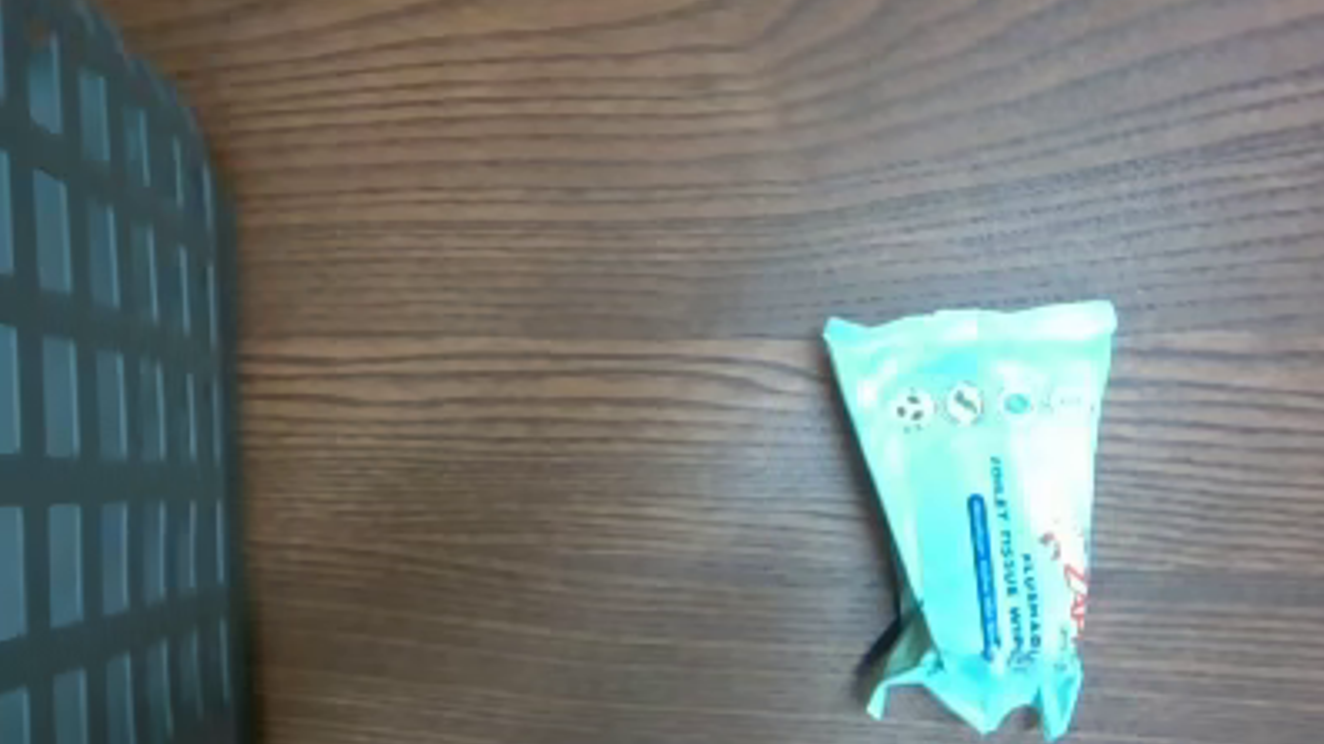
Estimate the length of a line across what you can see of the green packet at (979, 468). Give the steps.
True size ≈ 12.4 cm
Edge pixels: (969, 313), (997, 722)
Size in pixels = sqrt((997 - 969)^2 + (722 - 313)^2) = 410 px
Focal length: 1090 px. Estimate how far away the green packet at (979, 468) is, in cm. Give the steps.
Depth = focal length * true size / size in pixels = 1090 * 12.4 / 410 = 33.0 cm
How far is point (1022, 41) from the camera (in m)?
0.343
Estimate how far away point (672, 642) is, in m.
0.354
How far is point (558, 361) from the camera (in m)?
0.363
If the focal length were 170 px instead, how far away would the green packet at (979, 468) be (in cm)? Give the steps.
Depth = focal length * true size / size in pixels = 170 * 12.4 / 410 = 5.1 cm
